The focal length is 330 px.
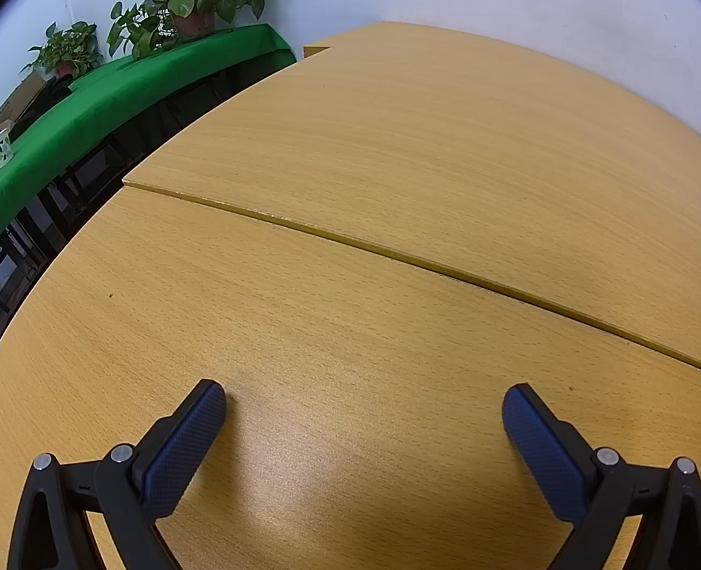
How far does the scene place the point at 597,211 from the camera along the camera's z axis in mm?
167

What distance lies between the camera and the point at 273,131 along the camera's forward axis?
0.234 m

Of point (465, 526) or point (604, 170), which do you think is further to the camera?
point (604, 170)

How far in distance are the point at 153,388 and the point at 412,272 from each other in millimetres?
126

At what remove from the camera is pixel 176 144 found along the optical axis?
0.239 m

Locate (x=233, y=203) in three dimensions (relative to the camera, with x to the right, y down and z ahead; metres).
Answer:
(-0.069, -0.048, 0.182)

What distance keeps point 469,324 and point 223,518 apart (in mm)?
122

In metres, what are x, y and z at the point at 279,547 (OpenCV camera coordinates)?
(-0.024, 0.087, 0.082)

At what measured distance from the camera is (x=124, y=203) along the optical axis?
0.649 ft

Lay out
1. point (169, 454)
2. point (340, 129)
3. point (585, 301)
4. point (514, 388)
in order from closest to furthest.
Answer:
point (169, 454)
point (514, 388)
point (585, 301)
point (340, 129)

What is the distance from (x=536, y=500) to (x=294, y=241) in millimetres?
157

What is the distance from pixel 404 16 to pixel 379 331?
0.828 metres

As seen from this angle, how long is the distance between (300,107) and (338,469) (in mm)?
273

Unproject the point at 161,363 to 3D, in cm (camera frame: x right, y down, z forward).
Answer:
(-8.2, 3.4, 12.4)

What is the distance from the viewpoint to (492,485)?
9.1 cm

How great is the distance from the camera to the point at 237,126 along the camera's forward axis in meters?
0.246

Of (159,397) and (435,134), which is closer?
(159,397)

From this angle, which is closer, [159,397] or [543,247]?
[159,397]

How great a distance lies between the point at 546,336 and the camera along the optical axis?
123 millimetres

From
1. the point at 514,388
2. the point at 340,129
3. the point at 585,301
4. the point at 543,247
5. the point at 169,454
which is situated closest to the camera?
the point at 169,454

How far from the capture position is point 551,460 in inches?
2.74

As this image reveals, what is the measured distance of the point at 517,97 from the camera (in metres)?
0.280

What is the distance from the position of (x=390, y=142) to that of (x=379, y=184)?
0.169 feet
